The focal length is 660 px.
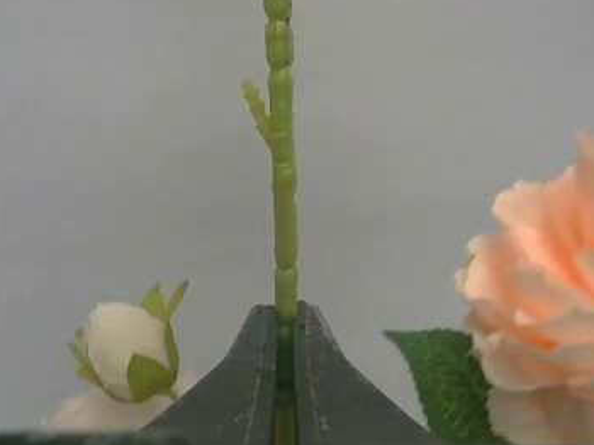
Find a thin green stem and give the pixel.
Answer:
(279, 82)

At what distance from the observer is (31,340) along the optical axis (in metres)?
0.512

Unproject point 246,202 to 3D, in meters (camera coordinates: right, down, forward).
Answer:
(-0.037, -0.015, 0.478)

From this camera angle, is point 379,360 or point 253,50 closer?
point 253,50

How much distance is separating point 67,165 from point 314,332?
0.384m

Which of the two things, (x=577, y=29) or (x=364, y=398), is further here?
(x=577, y=29)

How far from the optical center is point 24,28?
434mm

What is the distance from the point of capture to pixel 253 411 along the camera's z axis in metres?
0.087

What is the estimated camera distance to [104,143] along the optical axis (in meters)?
0.461

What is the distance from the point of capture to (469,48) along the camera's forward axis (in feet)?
1.484

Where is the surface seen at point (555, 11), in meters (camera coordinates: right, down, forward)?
(0.173, -0.142, 0.447)

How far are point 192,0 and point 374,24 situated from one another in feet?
0.395

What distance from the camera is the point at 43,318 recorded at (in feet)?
1.660

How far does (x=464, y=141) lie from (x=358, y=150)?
7.5 centimetres

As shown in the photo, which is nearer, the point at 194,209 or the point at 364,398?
the point at 364,398

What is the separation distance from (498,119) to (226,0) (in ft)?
0.667

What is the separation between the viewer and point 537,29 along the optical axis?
1.477 ft

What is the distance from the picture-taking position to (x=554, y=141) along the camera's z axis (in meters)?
0.474
